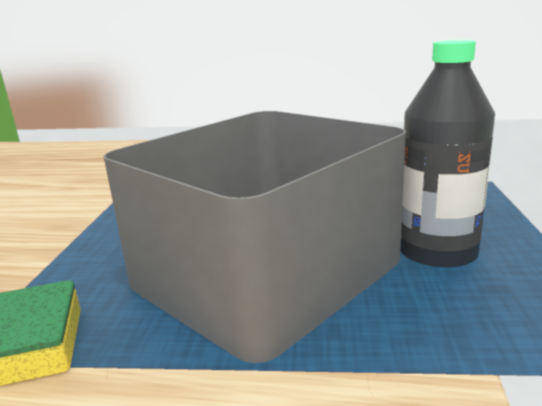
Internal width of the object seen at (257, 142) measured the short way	6.3 inches
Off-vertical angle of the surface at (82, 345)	90 deg
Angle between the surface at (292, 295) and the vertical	0 deg
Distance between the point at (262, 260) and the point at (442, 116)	7.0 inches
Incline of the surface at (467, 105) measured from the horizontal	59 deg
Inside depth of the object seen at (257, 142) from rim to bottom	4.3 inches
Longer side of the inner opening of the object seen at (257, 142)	7.0 inches
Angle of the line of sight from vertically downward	68 deg
